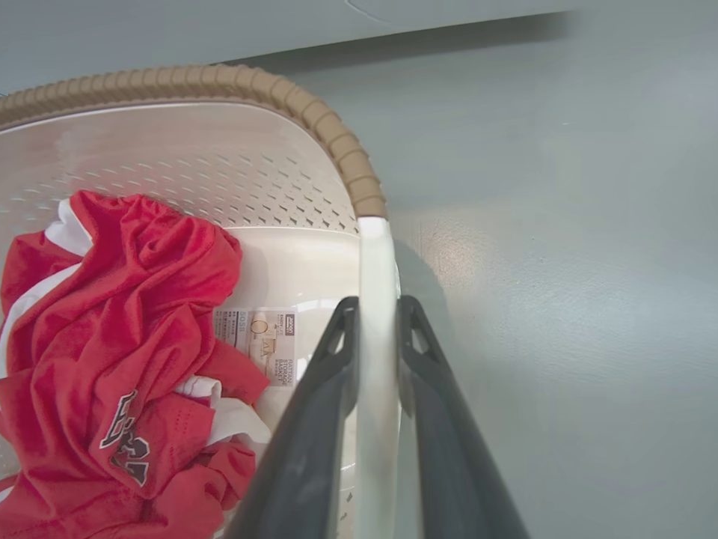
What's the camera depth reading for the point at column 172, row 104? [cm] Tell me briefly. 17 centimeters.
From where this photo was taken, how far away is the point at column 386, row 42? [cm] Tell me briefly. That's 31 centimeters.
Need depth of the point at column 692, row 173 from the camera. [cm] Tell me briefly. Maybe 21 centimeters.
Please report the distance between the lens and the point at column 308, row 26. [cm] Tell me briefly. 27 centimeters.
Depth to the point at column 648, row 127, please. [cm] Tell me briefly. 22 centimeters or so.
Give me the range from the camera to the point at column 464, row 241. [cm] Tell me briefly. About 25 centimeters.
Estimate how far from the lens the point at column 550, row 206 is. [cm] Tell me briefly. 23 centimeters or so.
